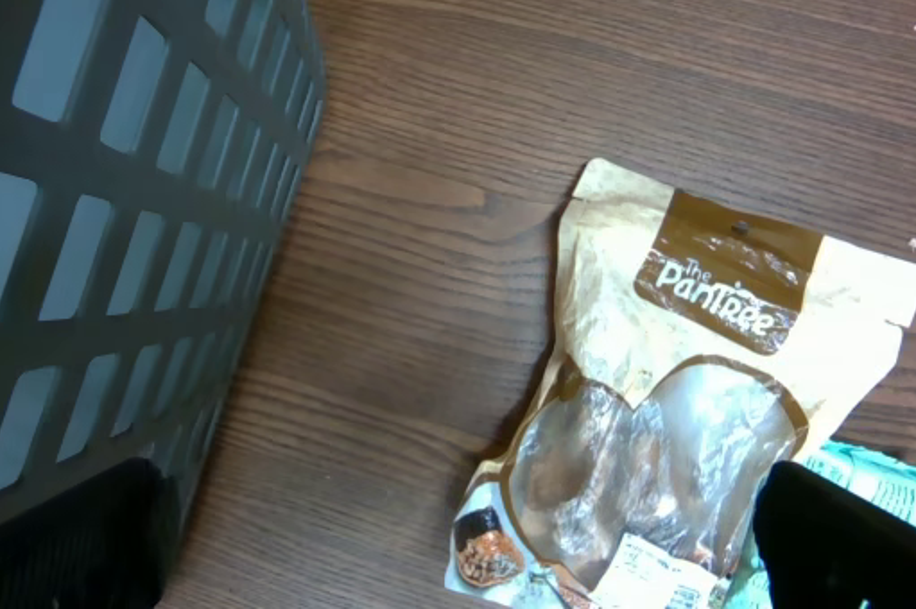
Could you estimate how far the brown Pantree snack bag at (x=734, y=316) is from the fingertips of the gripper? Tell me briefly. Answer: Roughly 21.3 cm.
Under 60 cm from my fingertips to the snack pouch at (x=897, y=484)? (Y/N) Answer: Y
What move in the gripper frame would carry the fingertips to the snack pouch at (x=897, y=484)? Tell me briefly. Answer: Go 20.6 cm right, 12.4 cm down and 12.6 cm forward.
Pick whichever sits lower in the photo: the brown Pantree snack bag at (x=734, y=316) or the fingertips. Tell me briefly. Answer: In the photo, the fingertips appear lower than the brown Pantree snack bag at (x=734, y=316).
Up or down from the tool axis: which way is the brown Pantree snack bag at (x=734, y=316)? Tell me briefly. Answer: You'd move down.
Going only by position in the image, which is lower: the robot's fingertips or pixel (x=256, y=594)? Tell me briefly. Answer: In the image, pixel (x=256, y=594) appears lower than the robot's fingertips.
